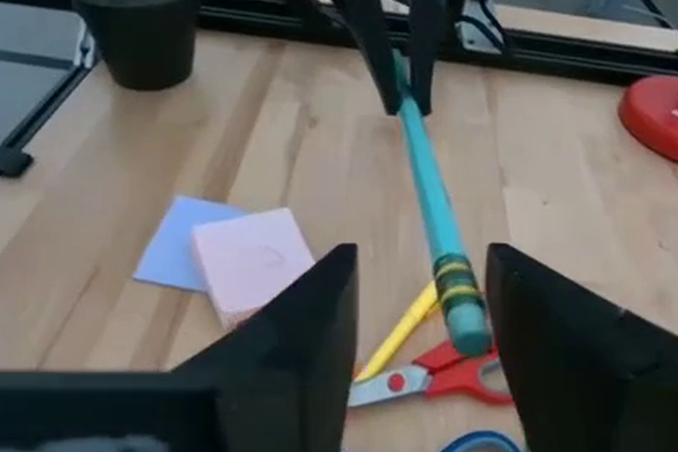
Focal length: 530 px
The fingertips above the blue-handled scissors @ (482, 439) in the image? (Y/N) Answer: Y.
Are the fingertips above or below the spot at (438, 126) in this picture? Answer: The fingertips appear below the spot at (438, 126) in the picture.
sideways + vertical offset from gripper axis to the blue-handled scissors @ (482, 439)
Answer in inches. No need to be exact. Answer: It's 2 in to the right and 8 in down in the gripper's frame.
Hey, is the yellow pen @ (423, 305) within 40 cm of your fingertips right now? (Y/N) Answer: Y
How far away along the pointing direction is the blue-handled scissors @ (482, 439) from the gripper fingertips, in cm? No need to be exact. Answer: Around 13 cm forward.
